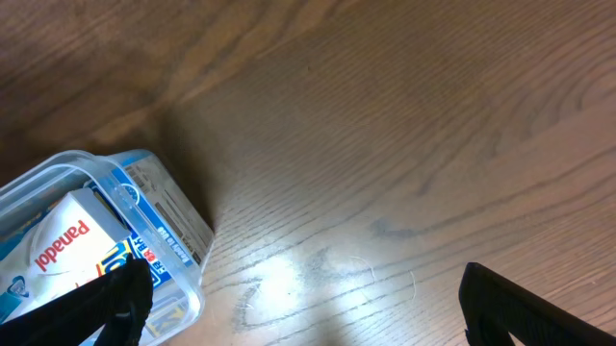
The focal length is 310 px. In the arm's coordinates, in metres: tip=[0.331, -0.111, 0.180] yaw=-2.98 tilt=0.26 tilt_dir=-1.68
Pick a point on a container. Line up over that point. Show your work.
Container: at (169, 239)
Spot straight below the gripper: (291, 171)
Gap right in the image: about -0.086 m
Gap up in the image: about -0.034 m
Image right, in the arm's axes = (cos(yaw), sin(yaw)) = (cos(-2.98), sin(-2.98)) = (-0.987, -0.161)
Image up, in the arm's axes = (-sin(yaw), cos(yaw)) = (0.161, -0.987)
Move = gap right * image right + gap up * image up = -0.086 * (-0.987, -0.161) + (-0.034) * (0.161, -0.987) = (0.079, 0.047) m
Target = tip + move = (0.331, -0.111) + (0.079, 0.047) = (0.410, -0.064) m
Distance to move = sqrt(0.079^2 + 0.047^2) = 0.092 m
Lined up before moving (within 0.02 m)? 0.092 >= 0.02, so no
